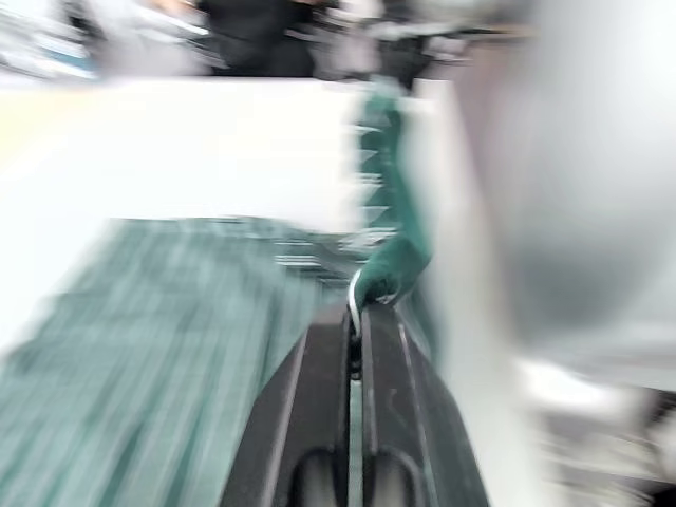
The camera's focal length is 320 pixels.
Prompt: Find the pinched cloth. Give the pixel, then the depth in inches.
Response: 382,277, 3.7 inches

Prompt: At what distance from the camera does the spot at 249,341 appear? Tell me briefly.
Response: The estimated depth of the spot at 249,341 from the camera is 8.1 inches.

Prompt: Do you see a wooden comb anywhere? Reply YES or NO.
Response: NO

